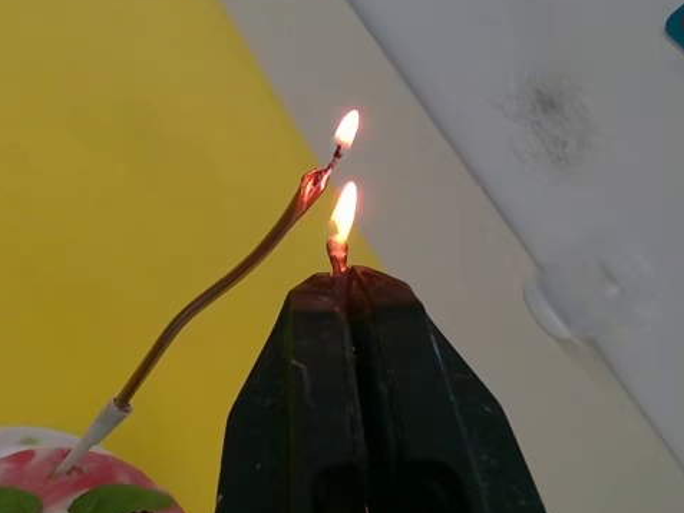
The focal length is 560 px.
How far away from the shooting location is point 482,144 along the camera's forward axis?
2.109ft

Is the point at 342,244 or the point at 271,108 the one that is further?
the point at 271,108

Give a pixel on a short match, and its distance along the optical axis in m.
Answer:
(339, 252), 0.111 m

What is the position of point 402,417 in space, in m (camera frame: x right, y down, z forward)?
(0.007, 0.018, 0.064)

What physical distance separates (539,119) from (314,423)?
0.60 meters

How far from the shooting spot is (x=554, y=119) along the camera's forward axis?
59.3 centimetres

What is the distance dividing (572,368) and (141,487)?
0.47 meters

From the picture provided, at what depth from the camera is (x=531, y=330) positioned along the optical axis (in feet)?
1.73

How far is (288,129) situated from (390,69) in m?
0.28

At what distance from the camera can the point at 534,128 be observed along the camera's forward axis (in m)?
0.61

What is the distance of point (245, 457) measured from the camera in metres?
0.06

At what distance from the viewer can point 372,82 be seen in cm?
61.9

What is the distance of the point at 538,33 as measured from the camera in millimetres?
590

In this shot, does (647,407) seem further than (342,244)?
Yes

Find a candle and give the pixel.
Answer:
(222, 285)

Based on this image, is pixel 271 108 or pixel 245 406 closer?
pixel 245 406

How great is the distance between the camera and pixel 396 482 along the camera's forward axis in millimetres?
63

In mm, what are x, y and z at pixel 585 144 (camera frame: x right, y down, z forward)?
(244, -114, 577)
